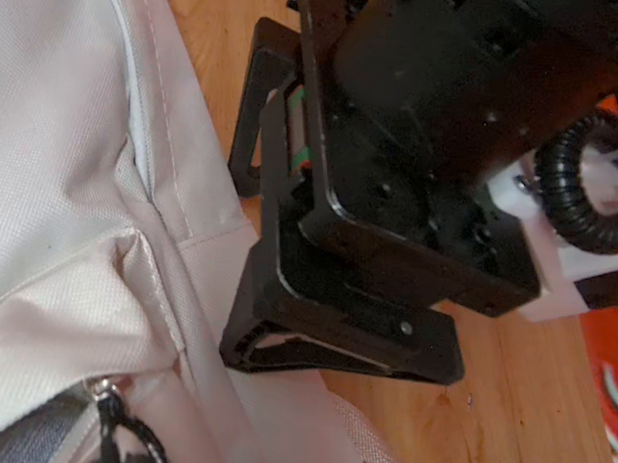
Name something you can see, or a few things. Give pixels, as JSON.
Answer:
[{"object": "black zipper cord", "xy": [159, 456]}]

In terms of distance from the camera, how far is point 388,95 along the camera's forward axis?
15.7 centimetres

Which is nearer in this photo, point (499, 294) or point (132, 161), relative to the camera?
point (499, 294)

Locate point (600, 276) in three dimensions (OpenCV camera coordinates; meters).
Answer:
(0.086, 0.012, 0.219)

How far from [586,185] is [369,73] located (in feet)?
0.241

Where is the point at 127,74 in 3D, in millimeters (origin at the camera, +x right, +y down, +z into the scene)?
(-70, -59, 206)

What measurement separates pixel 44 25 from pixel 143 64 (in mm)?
43

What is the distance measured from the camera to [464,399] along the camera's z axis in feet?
1.220

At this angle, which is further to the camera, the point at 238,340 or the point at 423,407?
the point at 423,407

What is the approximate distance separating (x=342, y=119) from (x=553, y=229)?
7.2cm

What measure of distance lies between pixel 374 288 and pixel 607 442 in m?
0.351

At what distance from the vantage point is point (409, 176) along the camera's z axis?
0.165 metres

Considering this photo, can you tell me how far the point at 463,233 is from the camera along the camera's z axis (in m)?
0.166

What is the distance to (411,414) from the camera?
33.9 centimetres

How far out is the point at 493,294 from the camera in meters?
0.169

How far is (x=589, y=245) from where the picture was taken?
19.5 cm

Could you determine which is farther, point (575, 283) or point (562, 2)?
point (575, 283)

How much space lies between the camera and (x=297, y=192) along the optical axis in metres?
0.153
